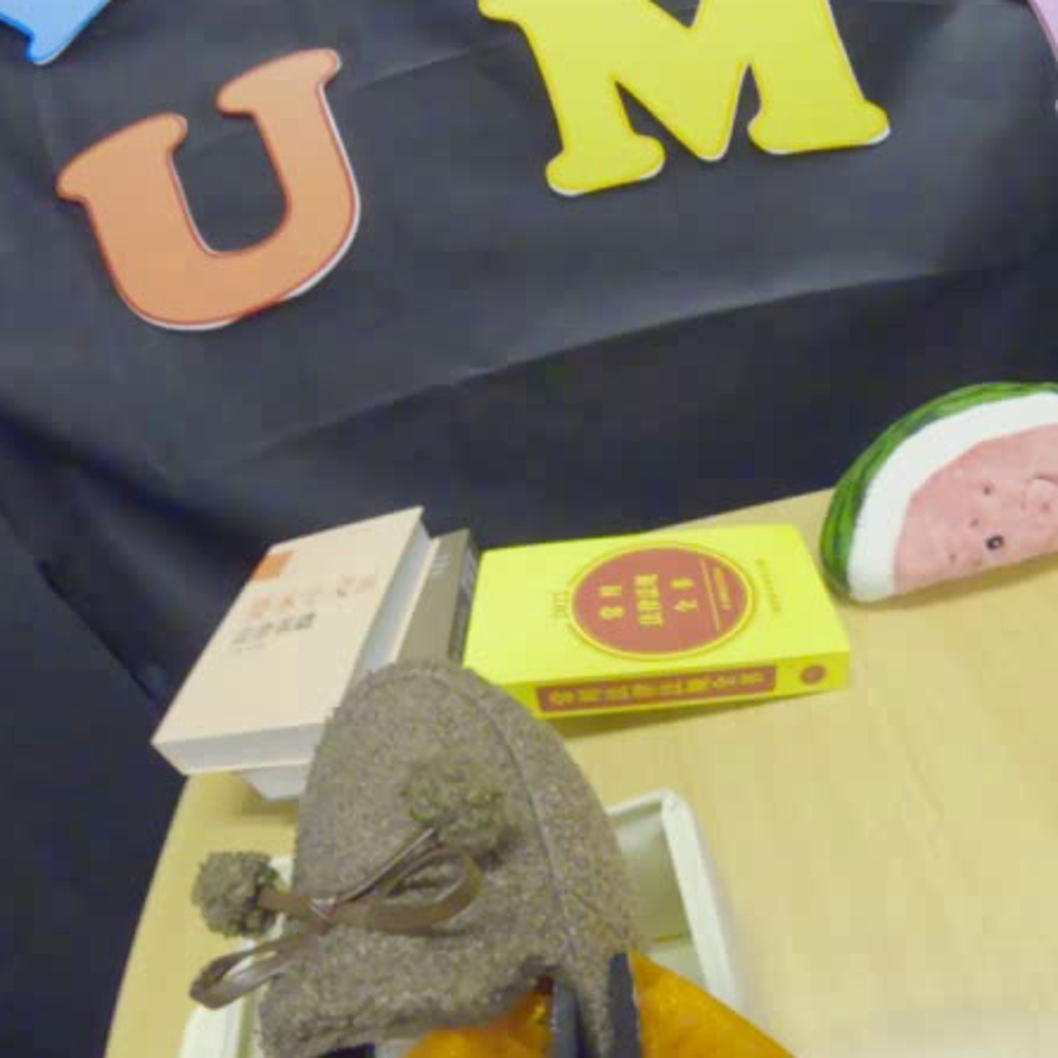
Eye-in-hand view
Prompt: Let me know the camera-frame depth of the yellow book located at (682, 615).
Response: 54.2 cm.

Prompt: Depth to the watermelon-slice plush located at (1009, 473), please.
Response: Depth: 52.5 cm.

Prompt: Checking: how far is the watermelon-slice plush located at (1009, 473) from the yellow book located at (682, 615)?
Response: approx 28.4 cm

